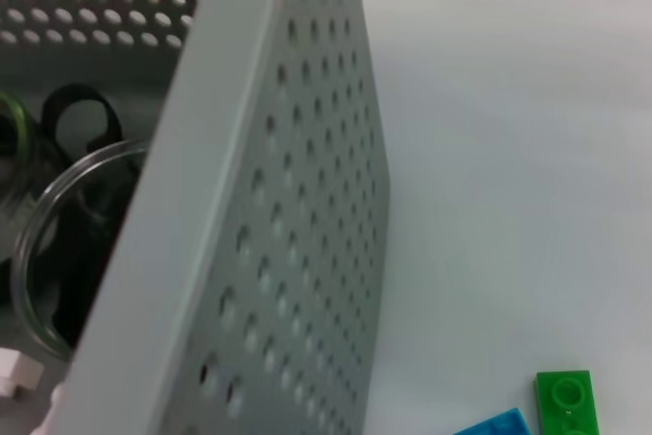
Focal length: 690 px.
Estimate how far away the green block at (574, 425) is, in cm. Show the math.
True size ≈ 1.6 cm
Endpoints: (541, 430), (597, 422)
Size in pixels = √((597 − 541)² + (430 − 422)²) = 57 px
Distance = focal length × true size ÷ size in pixels = 690 × 1.6 ÷ 57 = 19.4 cm
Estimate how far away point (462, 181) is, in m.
0.248
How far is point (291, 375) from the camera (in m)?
0.130
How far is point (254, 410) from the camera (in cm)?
11.2
